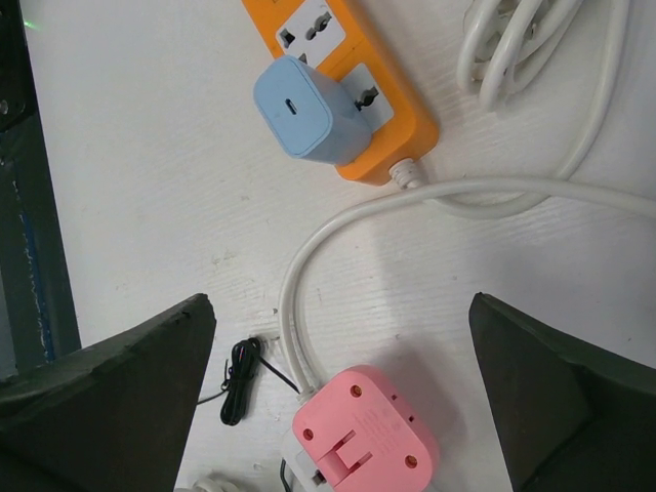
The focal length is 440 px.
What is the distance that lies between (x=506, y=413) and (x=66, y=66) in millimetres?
453

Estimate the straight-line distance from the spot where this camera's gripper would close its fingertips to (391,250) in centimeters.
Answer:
10.1

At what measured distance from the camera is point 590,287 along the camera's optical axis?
0.193 metres

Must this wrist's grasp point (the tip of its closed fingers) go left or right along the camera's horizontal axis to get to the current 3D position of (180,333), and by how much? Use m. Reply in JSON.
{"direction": "left", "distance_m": 0.045}

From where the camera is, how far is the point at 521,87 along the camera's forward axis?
19.5 cm

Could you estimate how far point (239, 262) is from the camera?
0.304 metres

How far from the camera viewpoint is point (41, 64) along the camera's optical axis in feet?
1.397

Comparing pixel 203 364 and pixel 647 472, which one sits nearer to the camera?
pixel 647 472

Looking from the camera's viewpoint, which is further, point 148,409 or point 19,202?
point 19,202

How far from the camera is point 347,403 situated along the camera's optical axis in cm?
21.3

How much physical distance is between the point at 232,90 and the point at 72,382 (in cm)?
25.8

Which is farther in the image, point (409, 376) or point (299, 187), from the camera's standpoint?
point (299, 187)

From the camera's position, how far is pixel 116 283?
1.244 feet

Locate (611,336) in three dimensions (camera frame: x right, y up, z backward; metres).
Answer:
(0.126, -0.040, -0.189)

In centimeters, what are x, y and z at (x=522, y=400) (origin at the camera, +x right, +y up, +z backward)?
(4.7, -3.8, -10.5)

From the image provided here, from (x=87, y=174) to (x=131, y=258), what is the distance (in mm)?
92

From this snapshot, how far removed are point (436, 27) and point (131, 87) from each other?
0.249 metres

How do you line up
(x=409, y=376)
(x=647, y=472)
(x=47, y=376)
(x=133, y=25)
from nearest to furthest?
(x=647, y=472) < (x=47, y=376) < (x=409, y=376) < (x=133, y=25)

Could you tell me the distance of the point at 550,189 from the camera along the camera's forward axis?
198mm

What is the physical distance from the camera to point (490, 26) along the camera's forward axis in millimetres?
176

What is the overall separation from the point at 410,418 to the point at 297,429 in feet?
0.191

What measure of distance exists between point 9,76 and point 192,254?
29.7 centimetres

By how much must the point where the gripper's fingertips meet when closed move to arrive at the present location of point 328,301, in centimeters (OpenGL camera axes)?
(-0.5, -1.5, -11.8)

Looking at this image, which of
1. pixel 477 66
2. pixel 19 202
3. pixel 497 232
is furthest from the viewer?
pixel 19 202

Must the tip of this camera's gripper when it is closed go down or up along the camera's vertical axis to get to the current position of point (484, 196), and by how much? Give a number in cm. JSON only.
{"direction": "up", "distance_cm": 4.4}

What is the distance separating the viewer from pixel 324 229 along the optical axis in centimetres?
25.8

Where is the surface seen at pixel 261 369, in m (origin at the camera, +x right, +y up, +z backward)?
(-0.044, -0.083, -0.298)
